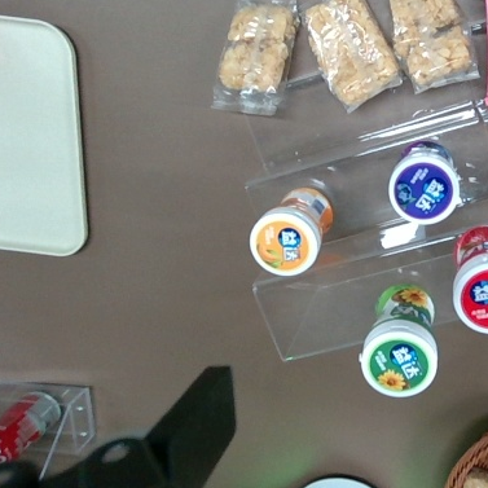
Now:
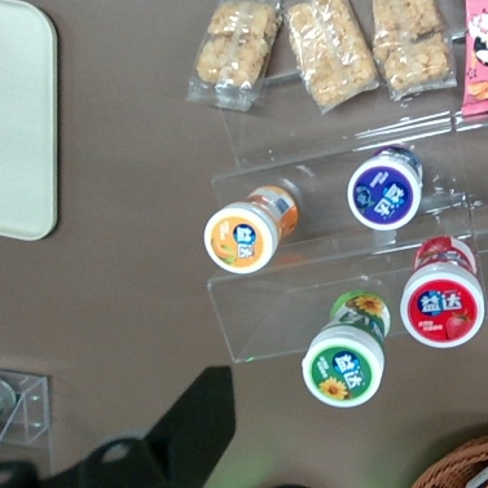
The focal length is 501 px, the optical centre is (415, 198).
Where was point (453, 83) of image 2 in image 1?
[476, 75]
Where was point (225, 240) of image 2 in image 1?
[271, 244]
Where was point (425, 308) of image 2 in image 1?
[477, 298]
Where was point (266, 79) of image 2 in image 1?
[288, 82]
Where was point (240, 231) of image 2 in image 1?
[285, 235]
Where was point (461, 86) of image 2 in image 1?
[484, 77]
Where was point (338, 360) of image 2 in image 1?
[395, 353]
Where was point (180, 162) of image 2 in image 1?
[206, 169]
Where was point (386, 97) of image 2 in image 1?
[410, 93]
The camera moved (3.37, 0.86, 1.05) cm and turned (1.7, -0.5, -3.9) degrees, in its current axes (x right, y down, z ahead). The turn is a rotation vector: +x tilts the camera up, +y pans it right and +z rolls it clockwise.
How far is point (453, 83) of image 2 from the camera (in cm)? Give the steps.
Same point in image 1: (476, 75)
Lens distortion: small
With the camera's turn undone = (476, 75) rotated by (-1.7, 0.5, 3.9) degrees = (488, 95)
Shift in x = 488 - 453 = 35 px
Pixels from centre = 488 - 415 = 73 px
Depth = (focal length * move right - pixels from centre * move ahead) / shift = (501 * 3.37 - 73 * 1.05) / 35 = (1688.37 - 76.65) / 35 = 1611.72 / 35 = 46.0 cm
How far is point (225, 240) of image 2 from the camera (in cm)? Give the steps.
Same point in image 1: (271, 244)
Lens distortion: small
With the camera's turn undone = (271, 244) rotated by (-1.7, 0.5, 3.9) degrees = (272, 249)
Shift in x = 272 - 225 = 47 px
Pixels from centre = 272 - 415 = -143 px
Depth = (focal length * move right - pixels from centre * move ahead) / shift = (501 * 3.37 - (-143) * 1.05) / 47 = (1688.37 - (-150.15)) / 47 = 1838.52 / 47 = 39.1 cm
